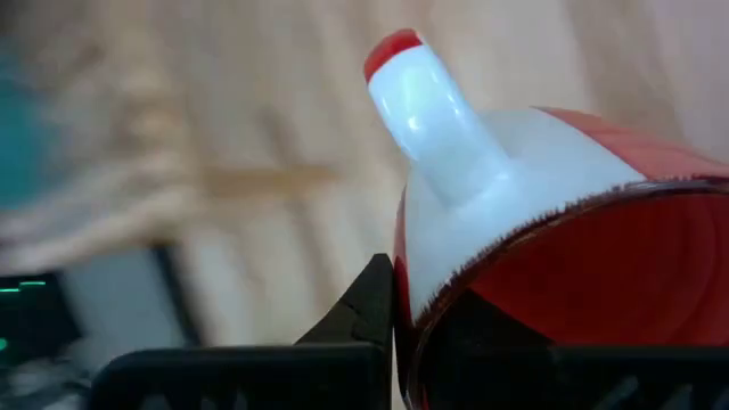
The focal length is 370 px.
Question: Give the pixel coordinates of the white handle.
Answer: [427, 103]

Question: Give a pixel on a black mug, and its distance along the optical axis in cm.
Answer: Not in the image

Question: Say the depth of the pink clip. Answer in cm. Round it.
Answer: No pink clip in view

Question: Who's closer to the camera, point [612, 65] or the red mug located at [535, 194]?
Answer: The red mug located at [535, 194]

Question: Distance of point [318, 22] from the lens? Answer in cm. Round it.
Answer: 36 centimeters

